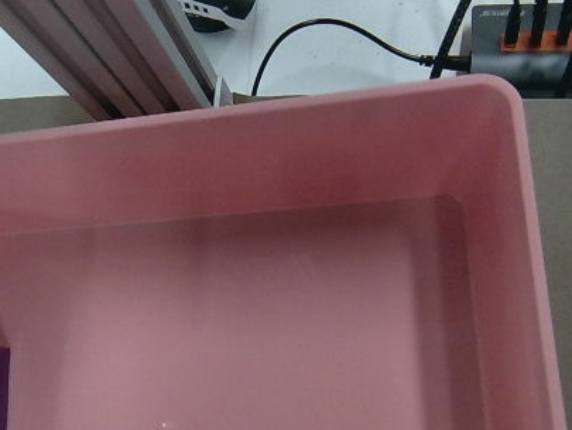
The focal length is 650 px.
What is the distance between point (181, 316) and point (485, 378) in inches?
5.94

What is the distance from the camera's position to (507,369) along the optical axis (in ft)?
0.843

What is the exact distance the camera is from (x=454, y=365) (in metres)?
0.305

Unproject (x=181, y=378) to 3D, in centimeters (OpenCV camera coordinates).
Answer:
(-5.3, 8.2, 32.4)

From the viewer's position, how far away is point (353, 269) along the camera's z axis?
1.069 ft

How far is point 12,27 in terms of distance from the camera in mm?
260

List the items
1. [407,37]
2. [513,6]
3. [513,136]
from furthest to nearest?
[407,37]
[513,6]
[513,136]

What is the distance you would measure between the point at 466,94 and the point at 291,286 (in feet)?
0.433

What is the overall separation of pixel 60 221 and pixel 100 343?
0.070m

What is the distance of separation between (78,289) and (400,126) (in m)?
0.193

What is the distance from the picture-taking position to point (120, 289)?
344 mm

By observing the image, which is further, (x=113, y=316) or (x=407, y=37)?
(x=407, y=37)

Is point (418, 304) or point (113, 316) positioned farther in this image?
point (113, 316)

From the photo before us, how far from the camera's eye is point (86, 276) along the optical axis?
349 mm

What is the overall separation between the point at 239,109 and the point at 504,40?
251mm

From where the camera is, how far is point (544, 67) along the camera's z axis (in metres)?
0.423

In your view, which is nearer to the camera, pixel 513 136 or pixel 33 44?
pixel 513 136

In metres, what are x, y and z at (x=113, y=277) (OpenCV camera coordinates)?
(-0.093, 0.034, 0.346)

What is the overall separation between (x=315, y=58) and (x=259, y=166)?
0.217 m

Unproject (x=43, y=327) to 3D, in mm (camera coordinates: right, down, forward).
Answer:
(-131, 61, 345)

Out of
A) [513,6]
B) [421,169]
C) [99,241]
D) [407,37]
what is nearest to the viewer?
[421,169]

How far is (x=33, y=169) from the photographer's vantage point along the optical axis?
0.953 feet

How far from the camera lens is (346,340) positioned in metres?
0.316
